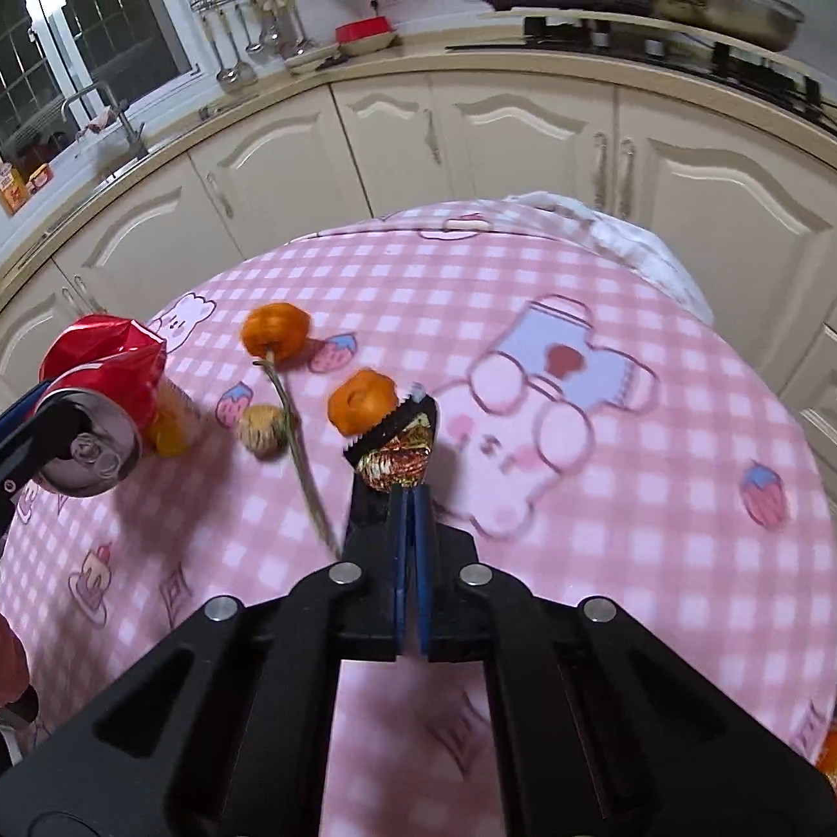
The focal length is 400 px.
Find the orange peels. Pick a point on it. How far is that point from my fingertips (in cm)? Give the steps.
Where the fingertips would meet: at (413, 507), depth ≈ 12.9 cm
Orange peels: at (358, 399), depth ≈ 18.2 cm
Forward = object depth - fingertip depth = 18.2 - 12.9 = 5.3 cm
Right of the fingertips ≈ -2.5 cm
Down from the fingertips ≈ -3.6 cm
Total distance = √(forward² + right² + down²) = √(5.3² + (-2.5)² + (-3.6)²) = 6.9 cm
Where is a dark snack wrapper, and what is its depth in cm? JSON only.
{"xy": [397, 451], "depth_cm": 14.6}
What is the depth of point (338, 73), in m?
0.777
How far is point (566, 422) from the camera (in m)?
0.164
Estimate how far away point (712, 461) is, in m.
0.134
